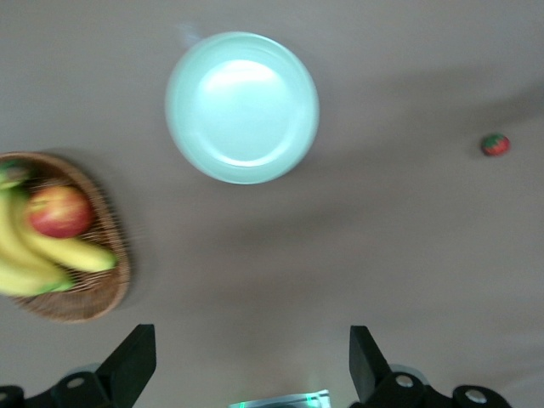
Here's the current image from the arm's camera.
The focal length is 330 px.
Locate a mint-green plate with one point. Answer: 242,106
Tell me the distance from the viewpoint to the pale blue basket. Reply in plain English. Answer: I don't see any pale blue basket in this image.
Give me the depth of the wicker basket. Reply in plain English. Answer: That's 53.8 centimeters.
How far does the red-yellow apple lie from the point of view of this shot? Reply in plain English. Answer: 44.9 centimeters, roughly.
